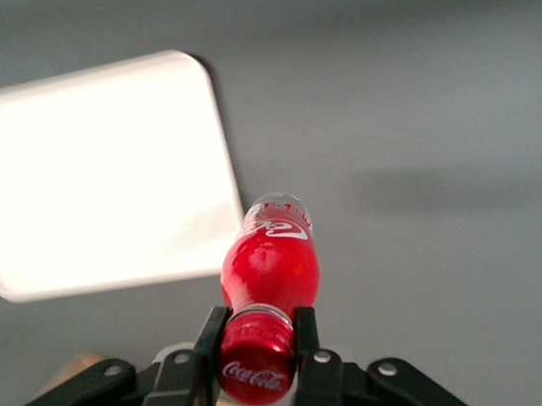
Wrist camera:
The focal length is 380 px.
Operator: What depth would a depth sensor at the camera report for the surface at (x=190, y=364)? A rough figure will do. Don't use digits.
Robot: One hundred eight millimetres.
Operator: What's nearer the camera in this picture, the surface at (x=391, y=379) or the surface at (x=447, y=104)?
Robot: The surface at (x=391, y=379).
Operator: Any idea how far the surface at (x=391, y=379) is from the surface at (x=465, y=251)? A rough figure will do. Don't use digits.
Robot: Four hundred nine millimetres.
